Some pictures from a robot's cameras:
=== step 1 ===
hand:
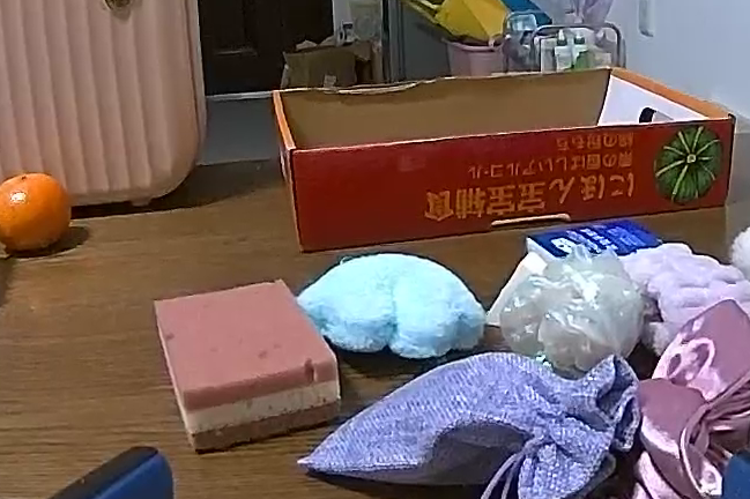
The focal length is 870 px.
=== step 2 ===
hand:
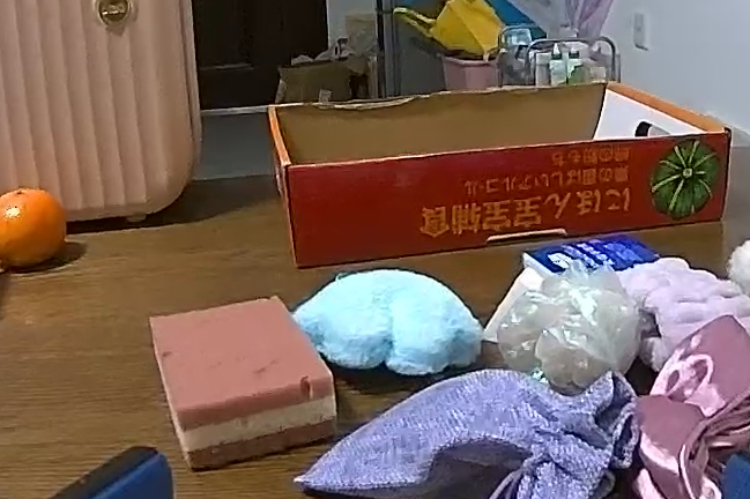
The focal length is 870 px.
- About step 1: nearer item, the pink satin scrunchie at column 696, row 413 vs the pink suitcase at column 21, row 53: The pink satin scrunchie.
